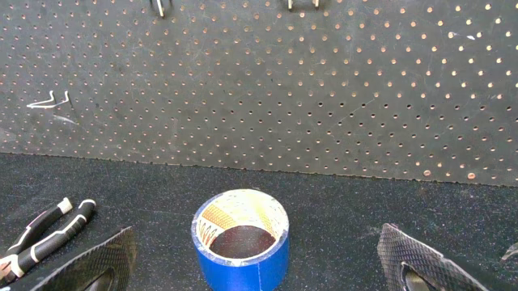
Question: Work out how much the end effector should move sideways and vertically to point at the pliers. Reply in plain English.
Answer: Move 23.9 centimetres to the left and 15.0 centimetres down to align with the pliers.

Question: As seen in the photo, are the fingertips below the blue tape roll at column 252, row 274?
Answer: No.

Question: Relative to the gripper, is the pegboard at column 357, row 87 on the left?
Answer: No

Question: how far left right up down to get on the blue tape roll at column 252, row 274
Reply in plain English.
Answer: 0.5 centimetres to the left and 11.8 centimetres down to line up with the blue tape roll.

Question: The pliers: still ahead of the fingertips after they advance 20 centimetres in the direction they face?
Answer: No

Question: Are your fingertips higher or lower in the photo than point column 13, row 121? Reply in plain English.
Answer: The fingertips are lower in the photo.

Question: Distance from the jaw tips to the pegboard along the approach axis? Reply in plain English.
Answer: Approximately 23.7 centimetres.

